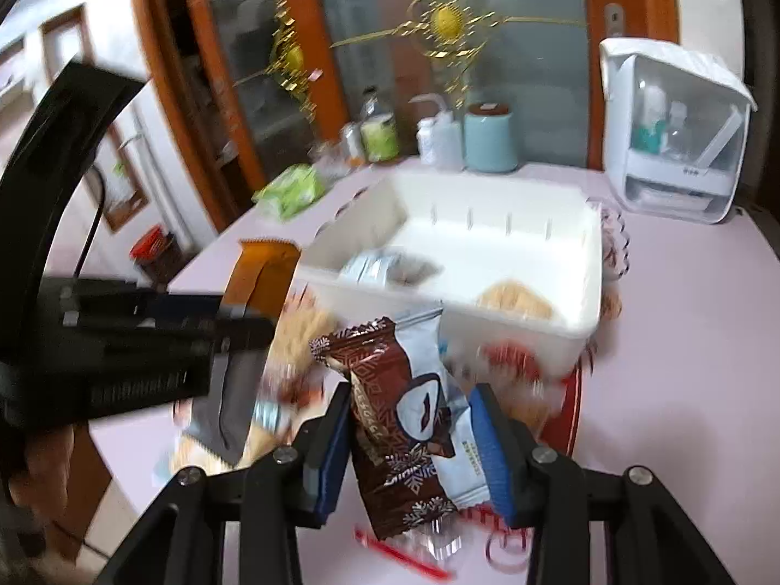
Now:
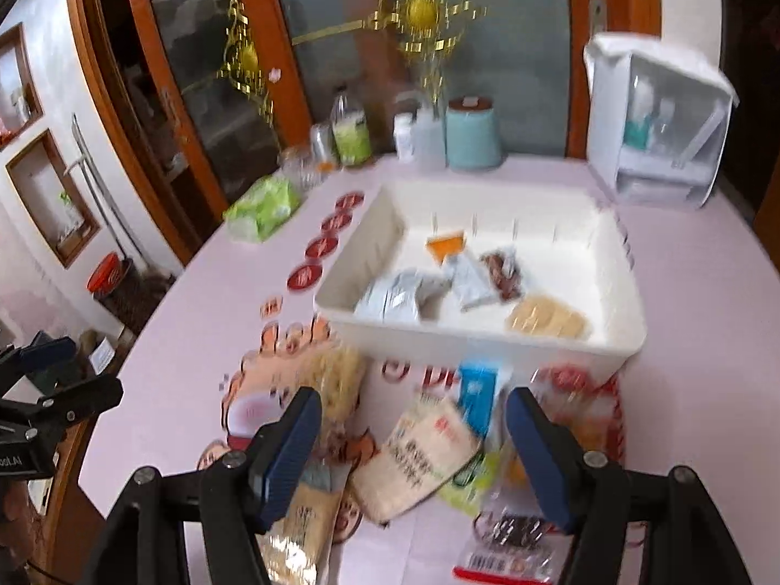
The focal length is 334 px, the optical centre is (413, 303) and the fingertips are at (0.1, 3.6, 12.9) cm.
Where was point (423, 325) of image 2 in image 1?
[388, 291]
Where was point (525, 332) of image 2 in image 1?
[483, 308]
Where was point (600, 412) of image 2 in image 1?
[542, 396]
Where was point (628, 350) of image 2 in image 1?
[578, 334]
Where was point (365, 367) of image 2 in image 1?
[335, 325]
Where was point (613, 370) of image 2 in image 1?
[572, 359]
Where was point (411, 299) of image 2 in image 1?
[384, 268]
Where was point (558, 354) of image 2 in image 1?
[503, 329]
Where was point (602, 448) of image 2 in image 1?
[540, 435]
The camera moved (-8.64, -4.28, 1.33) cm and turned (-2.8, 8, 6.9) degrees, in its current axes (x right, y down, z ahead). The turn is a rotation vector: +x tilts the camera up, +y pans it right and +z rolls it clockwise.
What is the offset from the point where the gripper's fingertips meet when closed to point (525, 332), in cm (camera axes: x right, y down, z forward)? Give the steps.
In image 1: (483, 308)
Lens distortion: small
Corrected for the turn = (483, 308) rotated by (2.8, -8, -6.9) degrees = (435, 286)
Shift in x = 435 − 525 = -90 px
Pixels from centre = 435 − 413 = 22 px
Depth = (focal length × move right − pixels from centre × move ahead) ÷ shift = (334 × (-8.64) − 22 × 1.33) ÷ (-90) = (-2885.76 − 29.26) ÷ (-90) = -2915.02 ÷ (-90) = 32.4 cm
Right of the camera ≈ 11.3 cm
Down from the camera ≈ 2.9 cm
Offset = (right, down, depth) − fingertips = (11.3, 2.9, 32.4) − (0.1, 3.6, 12.9) = (11.2, -0.7, 19.5) cm
Between the fingers? no
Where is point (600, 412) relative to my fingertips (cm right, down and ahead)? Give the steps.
In image 1: (542, 396)
Lens distortion: too large to triangulate
Depth by eye ≈ 23.3 cm
Right of the camera ≈ 15.4 cm
Down from the camera ≈ 9.0 cm
Offset = (right, down, depth) − fingertips = (15.4, 9.0, 23.3) − (0.1, 3.6, 12.9) = (15.3, 5.4, 10.4) cm
Between the fingers? no
